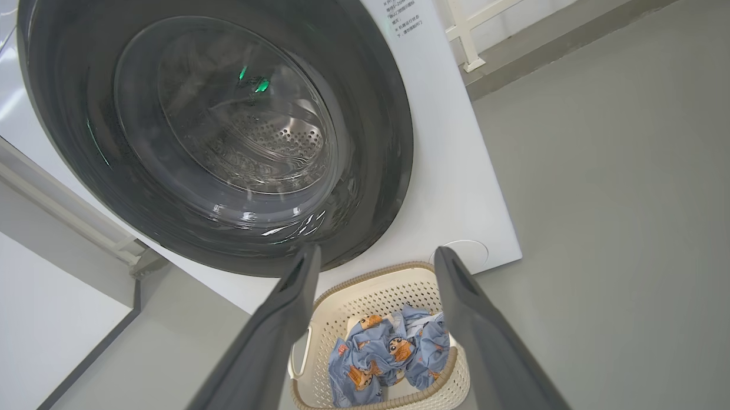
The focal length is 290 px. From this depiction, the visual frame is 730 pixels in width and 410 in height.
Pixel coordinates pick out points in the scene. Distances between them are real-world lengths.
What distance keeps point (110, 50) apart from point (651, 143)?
89.0cm

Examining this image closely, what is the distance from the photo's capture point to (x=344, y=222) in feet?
1.380

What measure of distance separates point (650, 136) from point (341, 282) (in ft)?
2.271

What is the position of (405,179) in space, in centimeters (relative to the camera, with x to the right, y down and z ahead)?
(5.1, -3.1, 36.3)

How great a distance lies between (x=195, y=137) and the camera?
1.440 ft

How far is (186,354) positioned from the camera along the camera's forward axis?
2.862 ft

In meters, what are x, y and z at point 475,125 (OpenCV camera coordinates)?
(0.140, -0.101, 0.368)

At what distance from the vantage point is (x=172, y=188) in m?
0.442

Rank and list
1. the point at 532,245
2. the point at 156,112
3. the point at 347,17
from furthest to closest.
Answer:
the point at 532,245, the point at 156,112, the point at 347,17

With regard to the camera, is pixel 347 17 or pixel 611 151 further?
pixel 611 151

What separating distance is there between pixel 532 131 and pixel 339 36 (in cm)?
69.3

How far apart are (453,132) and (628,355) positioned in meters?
0.368

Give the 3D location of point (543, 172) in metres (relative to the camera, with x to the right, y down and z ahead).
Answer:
(0.408, -0.075, 0.657)

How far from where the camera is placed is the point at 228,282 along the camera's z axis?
1.867 ft

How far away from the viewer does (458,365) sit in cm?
34.8

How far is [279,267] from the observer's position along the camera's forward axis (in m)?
0.483

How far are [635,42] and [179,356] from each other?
1677mm

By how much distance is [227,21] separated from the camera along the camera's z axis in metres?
0.297

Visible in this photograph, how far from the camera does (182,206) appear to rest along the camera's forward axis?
1.484ft

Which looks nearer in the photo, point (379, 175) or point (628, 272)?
point (379, 175)

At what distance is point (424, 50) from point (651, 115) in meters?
0.628

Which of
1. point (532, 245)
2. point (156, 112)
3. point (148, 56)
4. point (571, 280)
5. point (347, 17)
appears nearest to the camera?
point (347, 17)
